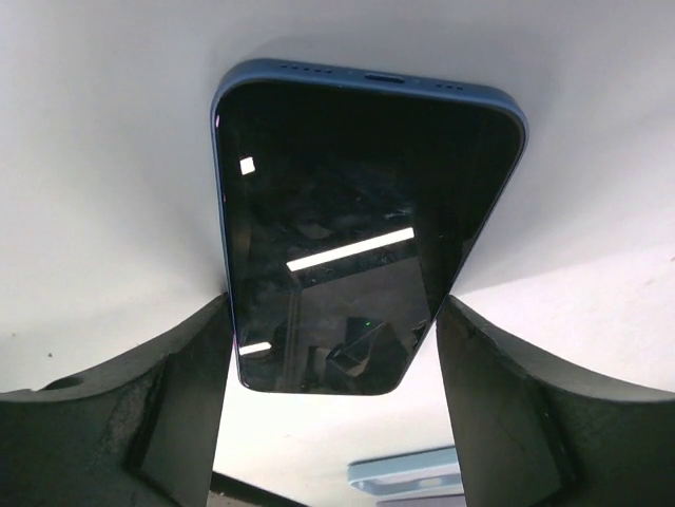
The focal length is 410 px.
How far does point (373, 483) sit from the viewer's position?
356mm

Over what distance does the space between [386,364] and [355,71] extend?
0.118m

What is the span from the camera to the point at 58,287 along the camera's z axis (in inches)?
5.45

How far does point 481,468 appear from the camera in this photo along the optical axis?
0.330 feet

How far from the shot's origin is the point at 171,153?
0.322 ft

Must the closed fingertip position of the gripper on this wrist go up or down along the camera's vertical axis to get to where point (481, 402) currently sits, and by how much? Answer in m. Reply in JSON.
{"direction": "down", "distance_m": 0.018}

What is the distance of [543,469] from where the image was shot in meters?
0.070

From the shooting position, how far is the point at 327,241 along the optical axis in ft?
0.371

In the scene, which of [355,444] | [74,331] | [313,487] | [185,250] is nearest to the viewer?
[185,250]

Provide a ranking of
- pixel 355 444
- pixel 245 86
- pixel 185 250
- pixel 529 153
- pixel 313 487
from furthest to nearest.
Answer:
pixel 313 487
pixel 355 444
pixel 185 250
pixel 529 153
pixel 245 86

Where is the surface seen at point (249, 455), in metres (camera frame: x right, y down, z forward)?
(-0.068, 0.148, 0.304)

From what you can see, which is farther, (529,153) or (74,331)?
(74,331)

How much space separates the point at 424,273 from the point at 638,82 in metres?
0.068

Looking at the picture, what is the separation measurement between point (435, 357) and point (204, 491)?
112 millimetres

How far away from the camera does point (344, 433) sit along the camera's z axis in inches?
10.62

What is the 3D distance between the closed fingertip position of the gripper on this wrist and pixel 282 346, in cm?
2.7

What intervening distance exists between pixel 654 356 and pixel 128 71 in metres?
0.238

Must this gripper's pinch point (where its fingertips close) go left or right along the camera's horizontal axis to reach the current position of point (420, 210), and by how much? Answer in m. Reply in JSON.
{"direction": "right", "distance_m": 0.022}

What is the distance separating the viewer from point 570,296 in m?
0.152

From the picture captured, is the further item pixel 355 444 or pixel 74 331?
pixel 355 444

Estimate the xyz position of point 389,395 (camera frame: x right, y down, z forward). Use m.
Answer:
(0.026, 0.074, 0.220)

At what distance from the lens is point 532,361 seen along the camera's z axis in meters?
0.086

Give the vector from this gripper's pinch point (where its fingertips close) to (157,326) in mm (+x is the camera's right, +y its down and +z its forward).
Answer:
(-70, 10, 10)

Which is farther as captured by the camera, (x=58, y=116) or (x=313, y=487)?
(x=313, y=487)

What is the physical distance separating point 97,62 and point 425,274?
97 millimetres

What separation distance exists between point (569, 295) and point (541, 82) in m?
0.092

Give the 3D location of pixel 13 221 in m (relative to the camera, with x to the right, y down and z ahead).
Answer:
(-0.092, -0.010, 0.114)
